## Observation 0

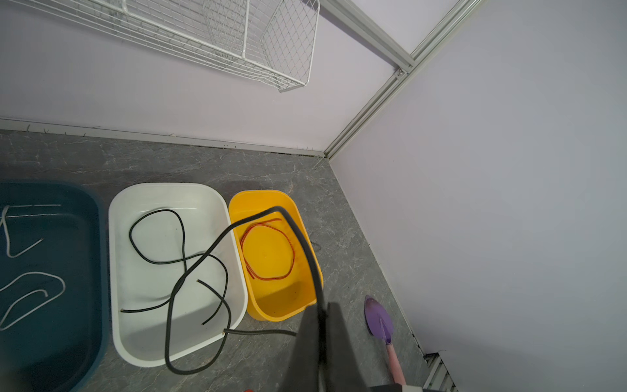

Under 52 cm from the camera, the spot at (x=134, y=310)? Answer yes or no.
yes
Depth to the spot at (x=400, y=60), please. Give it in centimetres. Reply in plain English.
The camera is separated from the spot at (x=400, y=60) by 60.3 cm.
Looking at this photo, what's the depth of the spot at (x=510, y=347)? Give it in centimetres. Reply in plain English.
Seen from the camera, the spot at (x=510, y=347) lies at a depth of 55.4 cm.
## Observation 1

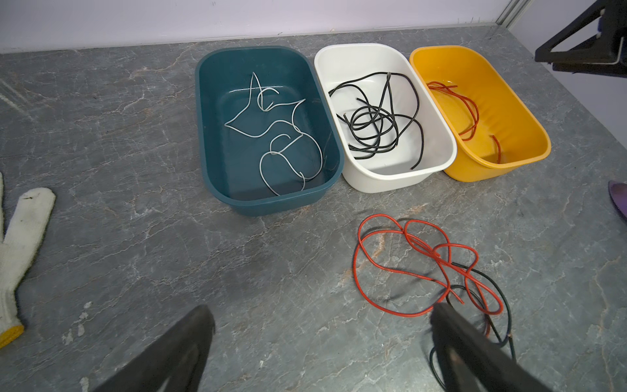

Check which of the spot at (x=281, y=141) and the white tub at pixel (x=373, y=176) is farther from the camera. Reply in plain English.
Comparing the spot at (x=281, y=141) with the white tub at pixel (x=373, y=176), the object at greater depth is the spot at (x=281, y=141).
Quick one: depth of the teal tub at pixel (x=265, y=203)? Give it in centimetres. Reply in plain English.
In this image, the depth of the teal tub at pixel (x=265, y=203) is roughly 23.4 cm.
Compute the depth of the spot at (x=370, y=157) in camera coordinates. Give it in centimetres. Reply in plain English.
Looking through the camera, the spot at (x=370, y=157) is about 35.5 cm away.
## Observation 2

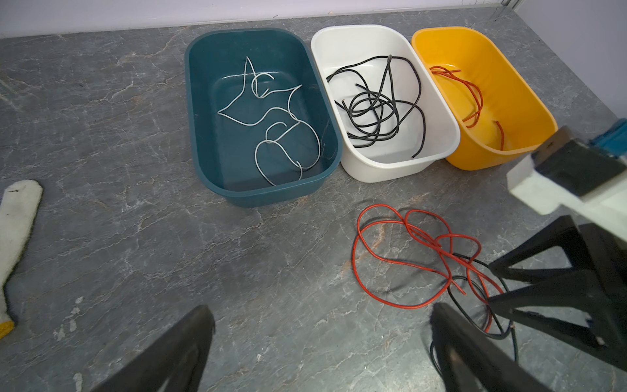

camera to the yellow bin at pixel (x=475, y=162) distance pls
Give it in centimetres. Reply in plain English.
As far as I can tell, the yellow bin at pixel (x=475, y=162) is 31.9 cm from the camera.
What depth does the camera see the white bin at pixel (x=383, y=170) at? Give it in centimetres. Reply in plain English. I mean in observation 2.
The distance from the camera to the white bin at pixel (x=383, y=170) is 26.5 cm.
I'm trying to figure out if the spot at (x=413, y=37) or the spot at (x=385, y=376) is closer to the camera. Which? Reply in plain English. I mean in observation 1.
Of the spot at (x=413, y=37) and the spot at (x=385, y=376), the one in front from the camera's view is the spot at (x=385, y=376).
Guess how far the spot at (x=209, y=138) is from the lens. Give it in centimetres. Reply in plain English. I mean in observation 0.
The camera is separated from the spot at (x=209, y=138) by 57.3 cm.
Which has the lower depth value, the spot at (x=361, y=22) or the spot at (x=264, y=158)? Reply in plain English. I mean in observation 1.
Looking at the spot at (x=361, y=22) and the spot at (x=264, y=158), what sits nearer the lens is the spot at (x=264, y=158).
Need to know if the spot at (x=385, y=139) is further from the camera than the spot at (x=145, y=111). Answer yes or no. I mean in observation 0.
yes
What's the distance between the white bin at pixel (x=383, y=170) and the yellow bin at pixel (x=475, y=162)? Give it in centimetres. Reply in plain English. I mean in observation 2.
The vector from the white bin at pixel (x=383, y=170) to the yellow bin at pixel (x=475, y=162) has a length of 15.9 cm.
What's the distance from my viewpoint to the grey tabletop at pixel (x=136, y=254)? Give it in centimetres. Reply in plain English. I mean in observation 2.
The camera is separated from the grey tabletop at pixel (x=136, y=254) by 24.8 cm.
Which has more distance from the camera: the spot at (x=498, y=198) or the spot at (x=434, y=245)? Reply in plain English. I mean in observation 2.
Between the spot at (x=498, y=198) and the spot at (x=434, y=245), the one that lies farther from the camera is the spot at (x=498, y=198).
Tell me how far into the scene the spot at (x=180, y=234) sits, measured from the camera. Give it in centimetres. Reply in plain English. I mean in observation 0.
The camera is separated from the spot at (x=180, y=234) by 40.2 cm.
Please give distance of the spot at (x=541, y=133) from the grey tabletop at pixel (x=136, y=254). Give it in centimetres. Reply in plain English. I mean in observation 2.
The spot at (x=541, y=133) and the grey tabletop at pixel (x=136, y=254) are 56.9 cm apart.
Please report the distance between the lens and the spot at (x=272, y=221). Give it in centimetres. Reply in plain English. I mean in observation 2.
The distance between the lens and the spot at (x=272, y=221) is 28.1 cm.
